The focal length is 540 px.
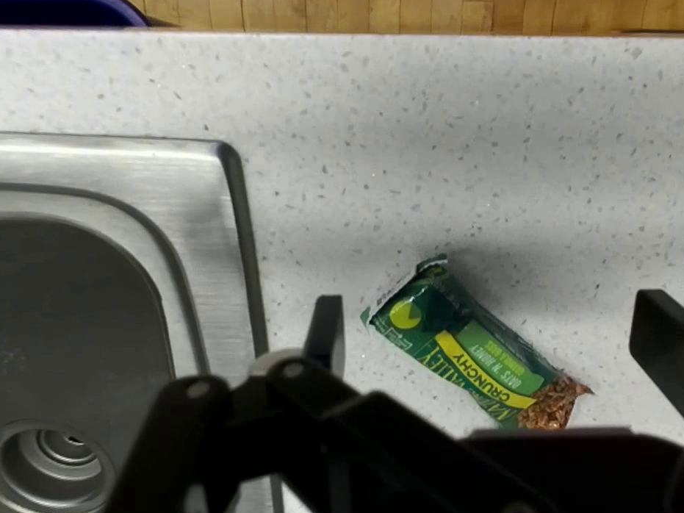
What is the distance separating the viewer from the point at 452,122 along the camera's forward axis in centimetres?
22.7

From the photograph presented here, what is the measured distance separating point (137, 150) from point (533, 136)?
17.0cm

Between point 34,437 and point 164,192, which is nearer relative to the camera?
point 164,192

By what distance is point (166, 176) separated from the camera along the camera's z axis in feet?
0.781

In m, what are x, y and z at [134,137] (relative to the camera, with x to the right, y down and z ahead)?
(-0.088, -0.050, 0.236)

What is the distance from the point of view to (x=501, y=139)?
0.230 metres

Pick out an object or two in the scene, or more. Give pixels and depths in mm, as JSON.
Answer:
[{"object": "speckled white counter", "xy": [499, 162], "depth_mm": 234}, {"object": "sink", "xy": [176, 177], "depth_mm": 238}]

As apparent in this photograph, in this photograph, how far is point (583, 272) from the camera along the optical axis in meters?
0.256

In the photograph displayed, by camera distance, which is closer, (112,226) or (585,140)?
(585,140)

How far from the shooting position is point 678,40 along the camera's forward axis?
210 mm

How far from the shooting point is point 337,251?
255 millimetres

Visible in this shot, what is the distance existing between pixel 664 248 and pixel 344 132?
16.4 cm

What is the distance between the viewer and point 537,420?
27.4 cm

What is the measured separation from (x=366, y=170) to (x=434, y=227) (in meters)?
0.042

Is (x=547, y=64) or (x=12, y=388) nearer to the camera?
(x=547, y=64)

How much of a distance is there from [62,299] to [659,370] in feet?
1.325

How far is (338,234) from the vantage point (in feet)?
0.824

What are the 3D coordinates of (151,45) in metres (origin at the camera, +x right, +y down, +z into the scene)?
(-0.075, -0.084, 0.219)
